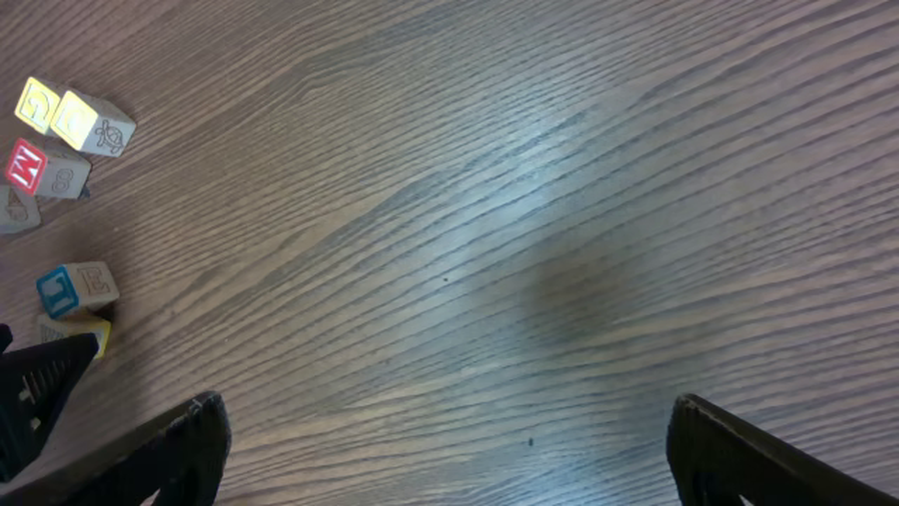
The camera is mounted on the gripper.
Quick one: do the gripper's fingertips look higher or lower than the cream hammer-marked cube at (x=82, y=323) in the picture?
lower
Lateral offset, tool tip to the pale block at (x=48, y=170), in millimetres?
273 mm left
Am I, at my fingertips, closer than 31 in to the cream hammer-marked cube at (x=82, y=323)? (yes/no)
yes
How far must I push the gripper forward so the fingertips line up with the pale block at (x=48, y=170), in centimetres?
23.0 cm
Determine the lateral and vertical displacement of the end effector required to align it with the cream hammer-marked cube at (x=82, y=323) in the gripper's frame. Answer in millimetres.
258 mm left / 108 mm down
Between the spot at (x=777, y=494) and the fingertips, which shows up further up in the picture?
the fingertips
